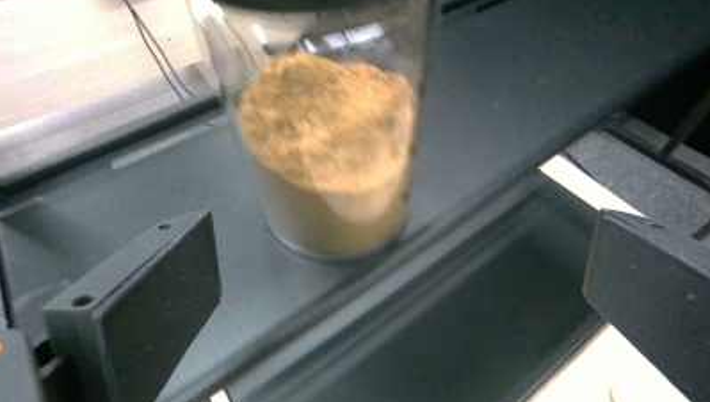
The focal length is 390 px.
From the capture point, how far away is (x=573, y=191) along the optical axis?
530 millimetres

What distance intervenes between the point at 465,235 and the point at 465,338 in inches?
5.30

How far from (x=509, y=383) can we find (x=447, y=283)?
0.120 meters

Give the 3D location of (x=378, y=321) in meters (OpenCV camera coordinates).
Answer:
(0.026, 0.133, 0.428)

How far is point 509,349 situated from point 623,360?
12.1 centimetres

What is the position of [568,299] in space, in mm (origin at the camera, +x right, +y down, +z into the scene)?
(243, 112, 432)

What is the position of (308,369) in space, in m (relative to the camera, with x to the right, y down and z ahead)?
(-0.048, 0.174, 0.400)

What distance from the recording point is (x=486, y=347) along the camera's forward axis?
0.403 meters

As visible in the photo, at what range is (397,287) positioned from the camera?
0.453 meters

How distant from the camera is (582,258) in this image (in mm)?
463

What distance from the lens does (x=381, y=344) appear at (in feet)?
1.352

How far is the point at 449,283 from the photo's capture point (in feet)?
1.484

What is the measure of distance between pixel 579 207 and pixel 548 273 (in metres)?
0.121

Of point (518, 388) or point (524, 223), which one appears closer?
point (518, 388)

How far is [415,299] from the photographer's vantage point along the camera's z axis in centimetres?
44.2

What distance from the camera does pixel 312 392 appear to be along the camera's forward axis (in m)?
0.386

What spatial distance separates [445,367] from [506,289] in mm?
118

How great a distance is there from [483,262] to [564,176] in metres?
0.200

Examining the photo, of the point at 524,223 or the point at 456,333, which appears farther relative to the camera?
the point at 524,223

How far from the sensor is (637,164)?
4.228 feet
